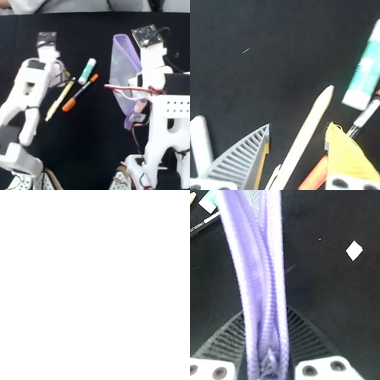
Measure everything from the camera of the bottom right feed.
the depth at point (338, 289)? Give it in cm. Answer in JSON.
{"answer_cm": 27.9}
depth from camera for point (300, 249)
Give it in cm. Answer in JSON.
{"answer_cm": 26.9}
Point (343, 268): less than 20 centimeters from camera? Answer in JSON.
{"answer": false}
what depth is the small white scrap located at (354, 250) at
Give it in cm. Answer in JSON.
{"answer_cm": 27.6}
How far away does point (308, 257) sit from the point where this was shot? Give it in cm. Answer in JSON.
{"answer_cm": 27.1}
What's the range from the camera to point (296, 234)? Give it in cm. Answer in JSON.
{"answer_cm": 26.7}
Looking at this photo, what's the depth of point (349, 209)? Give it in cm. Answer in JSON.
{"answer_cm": 27.0}
